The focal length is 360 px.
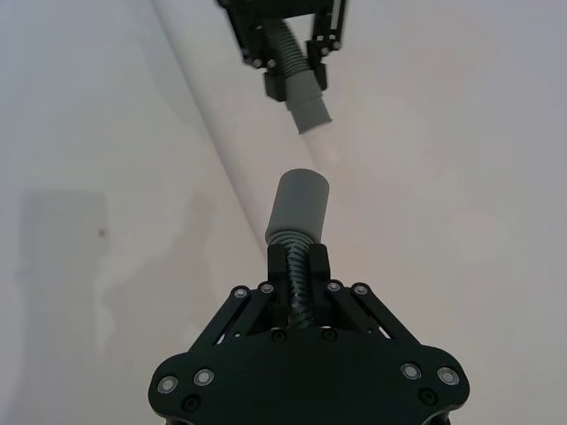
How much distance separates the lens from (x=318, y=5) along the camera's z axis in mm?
189

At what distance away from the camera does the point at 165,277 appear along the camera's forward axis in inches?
11.02

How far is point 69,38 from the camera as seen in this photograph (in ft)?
1.002

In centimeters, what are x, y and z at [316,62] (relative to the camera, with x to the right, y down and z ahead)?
(2.0, -8.8, 20.9)

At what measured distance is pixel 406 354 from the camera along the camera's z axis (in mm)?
109

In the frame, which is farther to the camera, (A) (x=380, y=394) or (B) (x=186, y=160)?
(B) (x=186, y=160)

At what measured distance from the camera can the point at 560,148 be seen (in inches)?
14.10

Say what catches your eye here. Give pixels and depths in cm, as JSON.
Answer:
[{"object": "hose", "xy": [294, 245], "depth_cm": 17.1}]

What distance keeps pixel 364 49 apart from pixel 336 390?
0.346 metres

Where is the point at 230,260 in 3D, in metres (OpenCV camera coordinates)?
(-0.049, 0.044, 0.333)

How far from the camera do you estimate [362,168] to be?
14.19 inches

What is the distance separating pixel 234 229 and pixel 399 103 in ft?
0.677

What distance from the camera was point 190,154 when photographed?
35.3 cm

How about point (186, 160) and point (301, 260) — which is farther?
point (186, 160)

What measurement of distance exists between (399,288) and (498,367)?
0.113 meters

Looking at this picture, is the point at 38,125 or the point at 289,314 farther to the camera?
the point at 38,125

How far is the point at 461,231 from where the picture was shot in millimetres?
351

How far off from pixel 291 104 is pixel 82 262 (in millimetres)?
174
